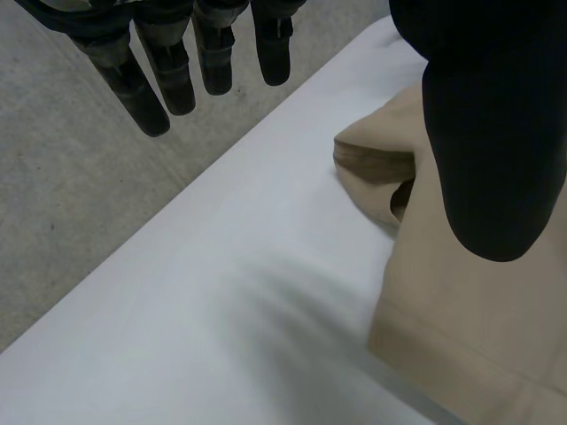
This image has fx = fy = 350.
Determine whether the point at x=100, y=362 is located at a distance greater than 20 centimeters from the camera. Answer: yep
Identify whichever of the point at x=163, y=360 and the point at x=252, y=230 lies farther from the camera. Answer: the point at x=252, y=230
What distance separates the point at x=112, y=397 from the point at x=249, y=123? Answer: 54.6 centimeters
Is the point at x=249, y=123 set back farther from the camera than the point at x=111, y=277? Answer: yep
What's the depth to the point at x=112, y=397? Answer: 38.9 centimeters
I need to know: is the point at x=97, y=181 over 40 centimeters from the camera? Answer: yep
